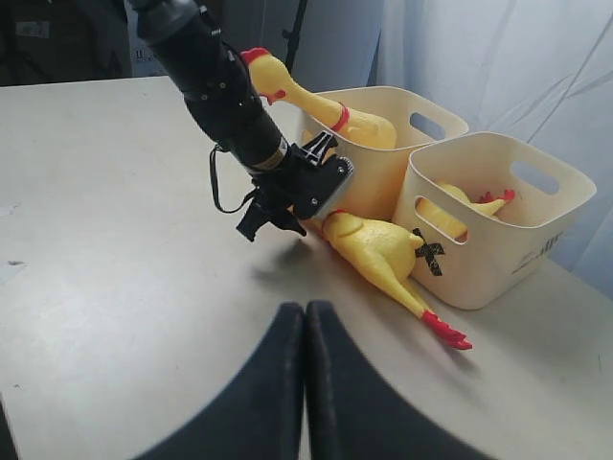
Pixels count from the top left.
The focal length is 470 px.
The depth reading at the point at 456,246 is 54cm.
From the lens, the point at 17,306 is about 48cm away.
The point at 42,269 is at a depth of 52cm.
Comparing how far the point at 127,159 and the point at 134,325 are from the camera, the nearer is the point at 134,325.
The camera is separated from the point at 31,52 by 169cm.
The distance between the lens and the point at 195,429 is 7cm.
